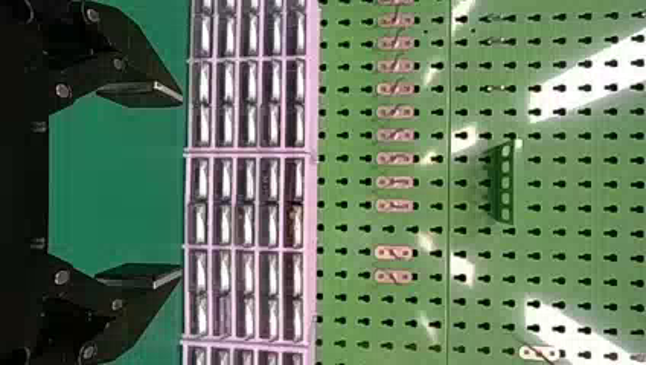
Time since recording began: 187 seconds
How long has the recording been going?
The recording has been going for 187 seconds.

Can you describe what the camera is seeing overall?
Two black gripper fingers reach in from the left over a plain green area. Next to them is a pinkish-purple rack divided into many small compartments, and to the right is a green pegboard with a column of small pink pieces on it. A dark green block-like piece is also on the pegboard, and bright glare shows in places.

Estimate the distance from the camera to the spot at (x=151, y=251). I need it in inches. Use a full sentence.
The range from the camera to the spot at (x=151, y=251) is 19.8 inches.

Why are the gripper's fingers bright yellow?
They aren't yellow; they're black.

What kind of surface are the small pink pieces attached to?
A green pegboard with keyhole-shaped holes.

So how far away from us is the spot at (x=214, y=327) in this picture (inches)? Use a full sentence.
The z-distance from the camera to the spot at (x=214, y=327) is 22.5 inches.

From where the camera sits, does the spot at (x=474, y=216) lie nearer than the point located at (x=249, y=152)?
nope

